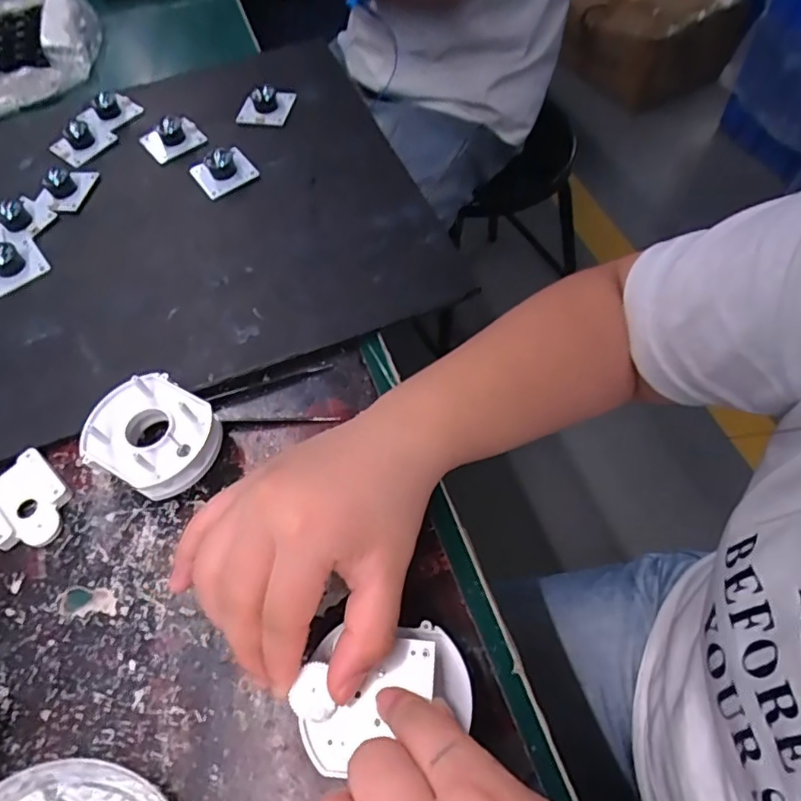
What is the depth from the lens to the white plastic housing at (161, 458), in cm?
31.7
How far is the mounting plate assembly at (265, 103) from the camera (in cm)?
49.2
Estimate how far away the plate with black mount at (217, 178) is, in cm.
44.7
